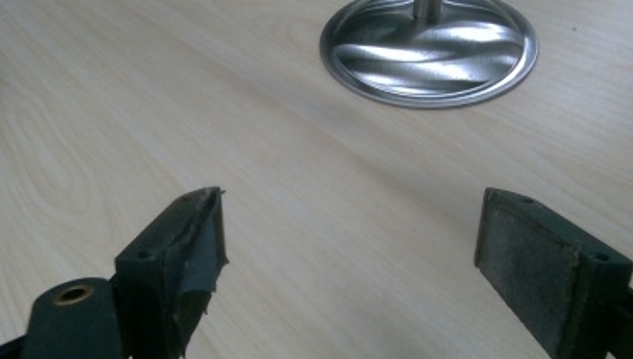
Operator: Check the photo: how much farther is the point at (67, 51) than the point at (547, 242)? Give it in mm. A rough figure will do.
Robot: 219 mm
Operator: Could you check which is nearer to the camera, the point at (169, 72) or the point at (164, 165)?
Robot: the point at (164, 165)
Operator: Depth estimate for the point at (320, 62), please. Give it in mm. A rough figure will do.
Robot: 257 mm
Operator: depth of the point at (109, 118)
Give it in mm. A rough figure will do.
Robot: 244 mm
